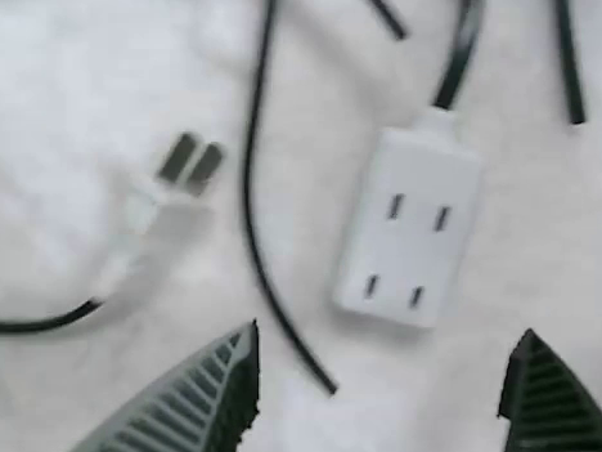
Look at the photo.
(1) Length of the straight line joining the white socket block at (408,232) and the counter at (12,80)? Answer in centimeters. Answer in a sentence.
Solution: A string stretched from the white socket block at (408,232) to the counter at (12,80) would measure 10.9 cm.
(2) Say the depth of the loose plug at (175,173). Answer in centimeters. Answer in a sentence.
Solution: The camera sees the loose plug at (175,173) at a depth of 15.3 cm.
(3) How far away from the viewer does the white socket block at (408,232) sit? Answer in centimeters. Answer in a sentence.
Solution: The white socket block at (408,232) appears at a camera distance of 15.9 cm.
